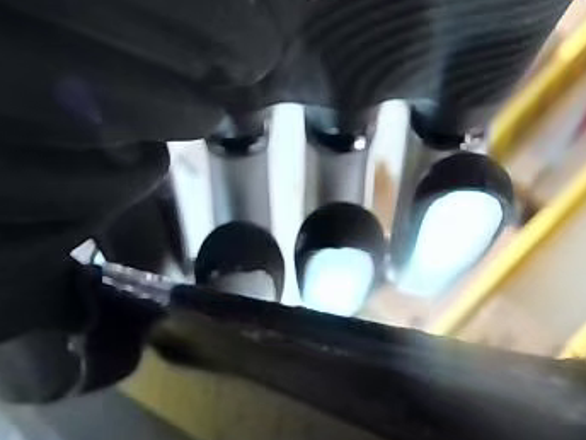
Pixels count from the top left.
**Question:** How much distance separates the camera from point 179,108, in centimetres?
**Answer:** 6.6 centimetres

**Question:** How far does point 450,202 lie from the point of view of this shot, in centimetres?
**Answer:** 11.4 centimetres

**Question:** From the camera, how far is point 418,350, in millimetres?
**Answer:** 61 millimetres

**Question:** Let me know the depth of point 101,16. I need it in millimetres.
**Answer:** 51 millimetres

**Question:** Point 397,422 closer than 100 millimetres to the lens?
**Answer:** yes

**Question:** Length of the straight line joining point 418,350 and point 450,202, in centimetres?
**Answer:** 5.9 centimetres

